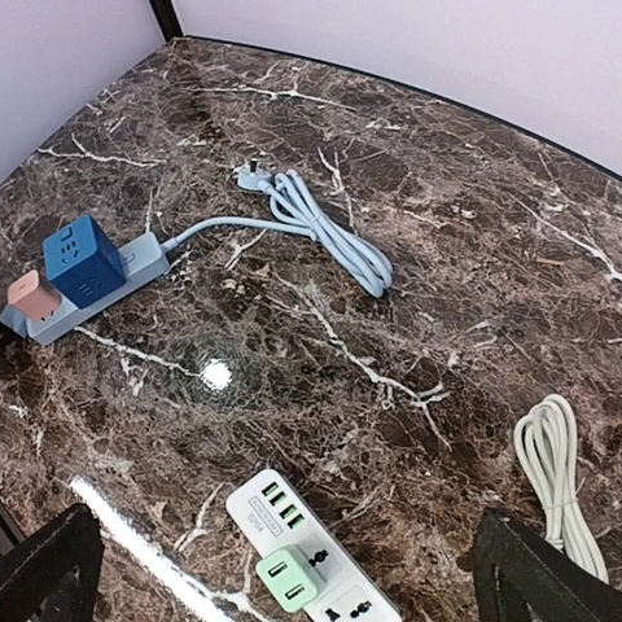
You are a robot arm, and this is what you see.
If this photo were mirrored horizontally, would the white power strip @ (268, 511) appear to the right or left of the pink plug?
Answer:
left
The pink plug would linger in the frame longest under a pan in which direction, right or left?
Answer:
left
